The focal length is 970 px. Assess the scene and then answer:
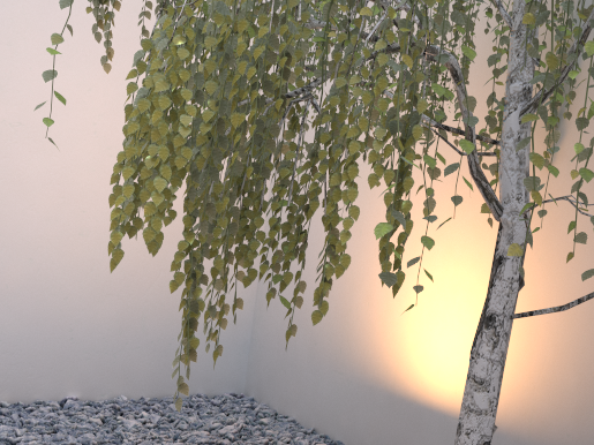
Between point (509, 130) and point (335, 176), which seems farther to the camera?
point (509, 130)

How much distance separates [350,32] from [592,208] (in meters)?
1.42

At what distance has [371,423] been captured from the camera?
386cm

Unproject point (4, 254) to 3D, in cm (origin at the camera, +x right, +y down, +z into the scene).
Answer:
(-115, 14, 427)

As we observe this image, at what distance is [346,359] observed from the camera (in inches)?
160

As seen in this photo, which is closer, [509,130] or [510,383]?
[509,130]

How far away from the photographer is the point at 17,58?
4228 mm

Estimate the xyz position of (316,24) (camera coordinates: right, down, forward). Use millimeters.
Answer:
(37, -425, 2171)

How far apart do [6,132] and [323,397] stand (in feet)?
5.44

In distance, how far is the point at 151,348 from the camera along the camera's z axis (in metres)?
4.59

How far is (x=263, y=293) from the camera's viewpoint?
4.75m

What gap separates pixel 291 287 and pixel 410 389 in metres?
1.03

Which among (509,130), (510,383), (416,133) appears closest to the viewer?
(416,133)

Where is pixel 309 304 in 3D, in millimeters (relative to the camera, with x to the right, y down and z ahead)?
(59, 366, 4371)

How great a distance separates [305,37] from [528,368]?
1580 mm

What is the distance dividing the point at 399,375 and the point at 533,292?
31.6 inches

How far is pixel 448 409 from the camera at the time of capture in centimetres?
345

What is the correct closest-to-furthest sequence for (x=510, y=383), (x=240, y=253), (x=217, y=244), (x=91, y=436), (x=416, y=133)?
(x=416, y=133), (x=217, y=244), (x=240, y=253), (x=510, y=383), (x=91, y=436)

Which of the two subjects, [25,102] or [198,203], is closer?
[198,203]

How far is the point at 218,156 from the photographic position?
5.13ft

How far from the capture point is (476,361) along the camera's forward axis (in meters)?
2.47

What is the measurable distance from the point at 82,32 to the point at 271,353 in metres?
1.60

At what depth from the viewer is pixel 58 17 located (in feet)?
14.1
